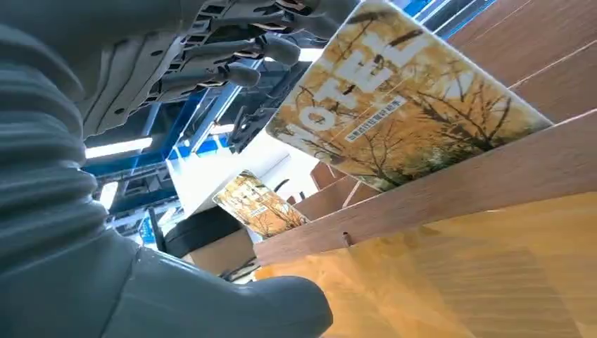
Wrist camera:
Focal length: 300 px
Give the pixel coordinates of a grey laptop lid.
Grey laptop lid not found.
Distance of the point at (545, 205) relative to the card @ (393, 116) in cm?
3.9
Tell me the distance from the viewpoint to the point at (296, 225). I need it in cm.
14.7
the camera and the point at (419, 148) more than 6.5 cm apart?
Yes.
